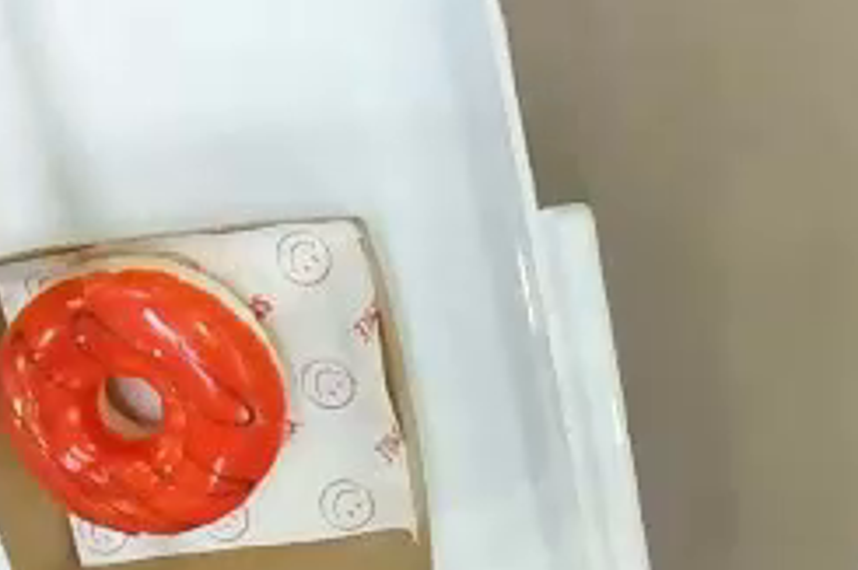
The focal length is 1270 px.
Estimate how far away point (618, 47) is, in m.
0.370
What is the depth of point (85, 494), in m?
0.388
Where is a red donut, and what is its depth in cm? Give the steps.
Location: (134, 316)
Edges: (31, 299), (249, 492)
Size in the image = √((249 - 31)² + (492 - 299)²) = 291 px
Physical size ≈ 9.0 cm
Distance = focal length · physical size / size in the image = 1270 · 9.0 / 291 = 39.3 cm
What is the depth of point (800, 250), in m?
0.383
